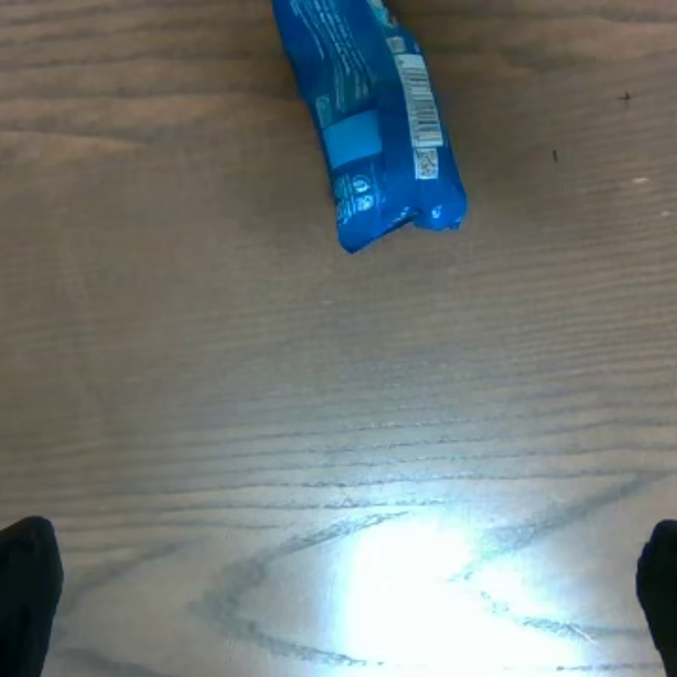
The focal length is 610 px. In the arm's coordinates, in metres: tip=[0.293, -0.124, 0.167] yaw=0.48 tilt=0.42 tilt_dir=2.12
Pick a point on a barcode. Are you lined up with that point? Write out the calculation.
Barcode: pixel (412, 72)
Spot straight below the gripper: (354, 402)
Offset right in the image: about 0.021 m
Offset up in the image: about 0.131 m
Image right, in the arm's axes = (cos(yaw), sin(yaw)) = (cos(0.48), sin(0.48)) = (0.887, 0.462)
Image up, in the arm's axes = (-sin(yaw), cos(yaw)) = (-0.462, 0.887)
Move = offset right * image right + offset up * image up = 0.021 * (0.887, 0.462) + 0.131 * (-0.462, 0.887) = (-0.042, 0.126) m
New position = tip + move = (0.293, -0.124) + (-0.042, 0.126) = (0.251, 0.002) m
Length of the move = sqrt((-0.042)^2 + 0.126^2) = 0.133 m
Lined up (within 0.02 m)? 0.133 >= 0.02, so no
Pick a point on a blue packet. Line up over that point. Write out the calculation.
Blue packet: pixel (354, 55)
Spot straight below the gripper: (354, 402)
Offset right in the image: about 0.000 m
Offset up in the image: about 0.138 m
Image right, in the arm's axes = (cos(yaw), sin(yaw)) = (cos(0.48), sin(0.48)) = (0.887, 0.462)
Image up, in the arm's axes = (-sin(yaw), cos(yaw)) = (-0.462, 0.887)
Move = offset right * image right + offset up * image up = 0.000 * (0.887, 0.462) + 0.138 * (-0.462, 0.887) = (-0.064, 0.122) m
New position = tip + move = (0.293, -0.124) + (-0.064, 0.122) = (0.229, -0.002) m
Length of the move = sqrt((-0.064)^2 + 0.122^2) = 0.138 m
Already lined up (within 0.02 m)? 0.138 >= 0.02, so no
